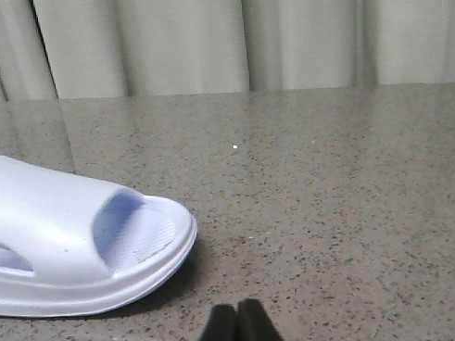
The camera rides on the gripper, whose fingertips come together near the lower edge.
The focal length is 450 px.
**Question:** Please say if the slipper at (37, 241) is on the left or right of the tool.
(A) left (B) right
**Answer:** A

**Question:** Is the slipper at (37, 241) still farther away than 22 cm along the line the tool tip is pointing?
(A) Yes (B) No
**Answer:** B

